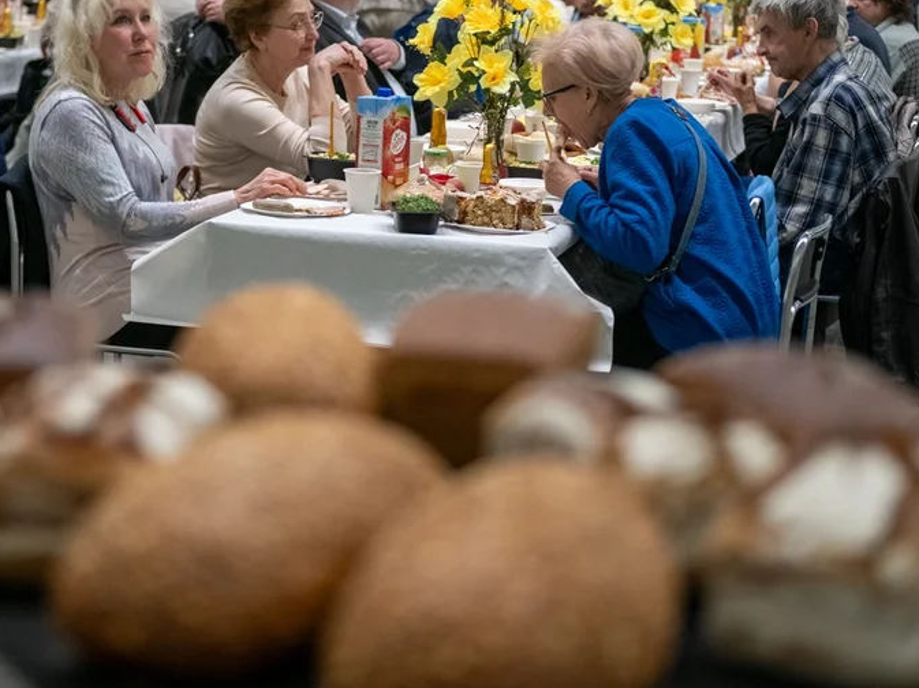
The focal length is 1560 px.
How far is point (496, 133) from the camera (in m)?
3.787
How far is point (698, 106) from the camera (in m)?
5.902
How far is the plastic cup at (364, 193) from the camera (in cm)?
330.3
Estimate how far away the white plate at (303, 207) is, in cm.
326.8
